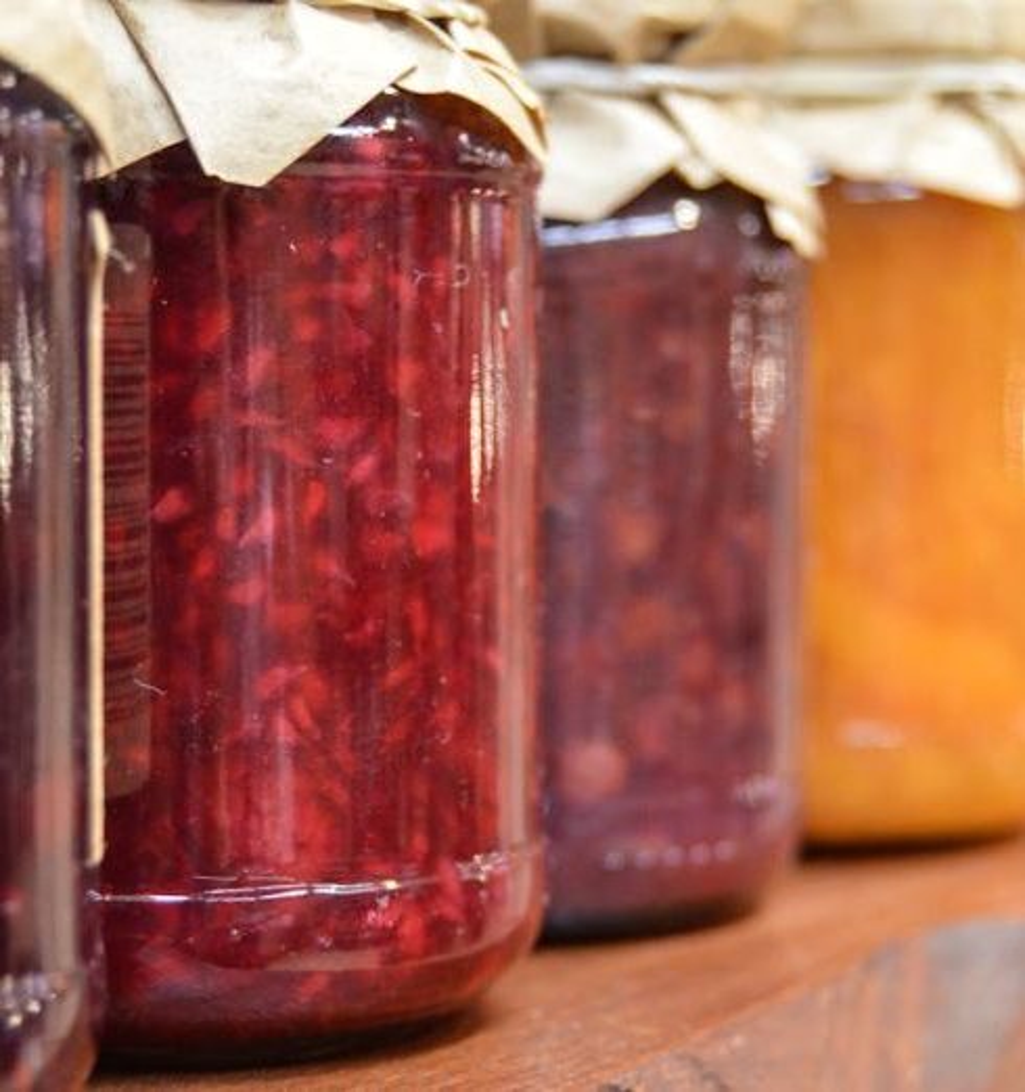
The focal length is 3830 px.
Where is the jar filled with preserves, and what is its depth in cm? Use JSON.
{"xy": [664, 501], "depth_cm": 64.1}
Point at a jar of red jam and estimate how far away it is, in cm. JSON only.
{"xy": [321, 586], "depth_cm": 53.6}
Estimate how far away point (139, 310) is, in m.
0.529
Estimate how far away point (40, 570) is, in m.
0.489
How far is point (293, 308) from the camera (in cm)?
53.3
